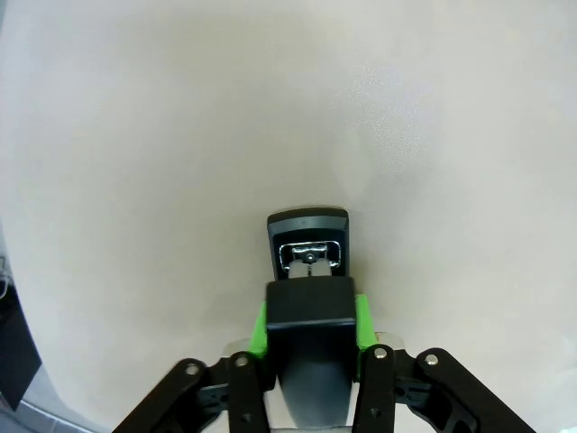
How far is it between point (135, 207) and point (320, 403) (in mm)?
119

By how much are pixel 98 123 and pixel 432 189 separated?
5.91 inches

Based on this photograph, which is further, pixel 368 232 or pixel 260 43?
pixel 368 232

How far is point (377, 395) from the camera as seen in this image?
8.1 cm

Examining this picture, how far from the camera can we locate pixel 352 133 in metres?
0.12

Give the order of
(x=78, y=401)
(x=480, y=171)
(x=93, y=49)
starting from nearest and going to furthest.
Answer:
(x=93, y=49) < (x=480, y=171) < (x=78, y=401)

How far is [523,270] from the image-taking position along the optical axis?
0.505 ft

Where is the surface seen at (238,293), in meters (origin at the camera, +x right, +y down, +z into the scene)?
(-0.025, 0.036, 0.159)

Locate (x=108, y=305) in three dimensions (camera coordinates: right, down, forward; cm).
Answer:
(-10.5, 4.8, 16.6)

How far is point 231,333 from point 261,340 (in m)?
0.06

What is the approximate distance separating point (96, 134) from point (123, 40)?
4.3 centimetres

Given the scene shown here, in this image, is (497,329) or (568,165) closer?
(568,165)

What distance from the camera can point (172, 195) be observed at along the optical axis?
137 mm

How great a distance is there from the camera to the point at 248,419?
0.256 feet

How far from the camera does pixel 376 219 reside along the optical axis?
0.463ft

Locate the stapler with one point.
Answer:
(307, 243)

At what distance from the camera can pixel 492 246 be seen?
0.15 m

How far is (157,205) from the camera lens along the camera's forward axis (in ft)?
0.46
